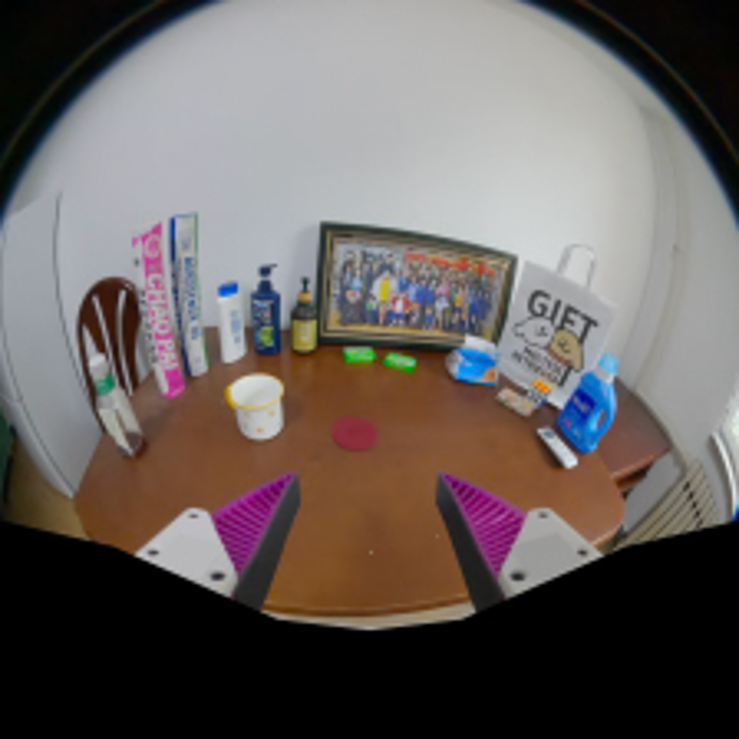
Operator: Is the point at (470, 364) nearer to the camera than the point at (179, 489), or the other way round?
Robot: point at (179, 489)
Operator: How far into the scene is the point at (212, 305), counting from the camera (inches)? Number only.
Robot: 31.9
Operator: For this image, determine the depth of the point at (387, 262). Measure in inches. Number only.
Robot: 30.1
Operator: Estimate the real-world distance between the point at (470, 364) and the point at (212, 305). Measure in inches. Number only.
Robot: 31.5
